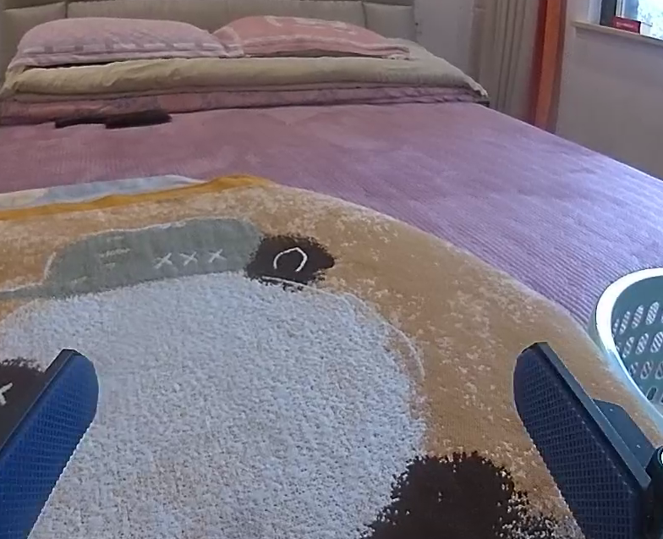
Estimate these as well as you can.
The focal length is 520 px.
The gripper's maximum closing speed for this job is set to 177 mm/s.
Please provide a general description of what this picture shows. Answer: The picture shows a bed with a pink cover and pillows, a patterned tan, white and dark brown blanket spread in the foreground, part of a light-coloured perforated basket, and two blue gripper jaws.
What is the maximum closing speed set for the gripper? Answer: The maximum closing speed is set to 177 mm/s.
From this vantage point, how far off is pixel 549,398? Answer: 9.6 centimetres.
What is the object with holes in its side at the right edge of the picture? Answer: It is a light-coloured plastic basket.
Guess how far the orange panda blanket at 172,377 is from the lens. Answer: 23.1 centimetres.
